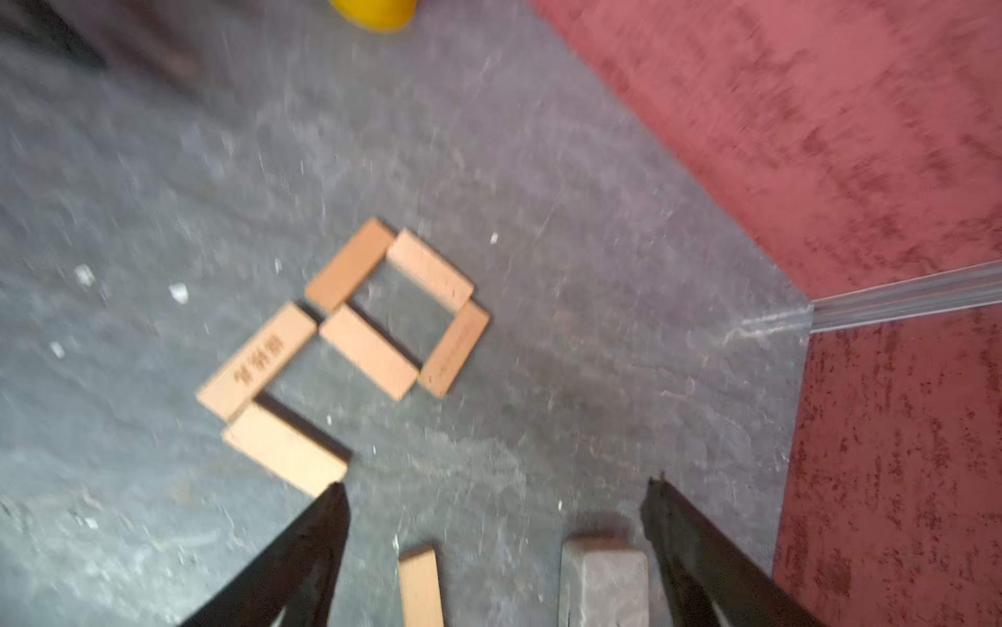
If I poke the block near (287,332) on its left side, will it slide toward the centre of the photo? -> yes
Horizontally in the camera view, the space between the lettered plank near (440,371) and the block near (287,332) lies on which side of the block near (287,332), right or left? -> right
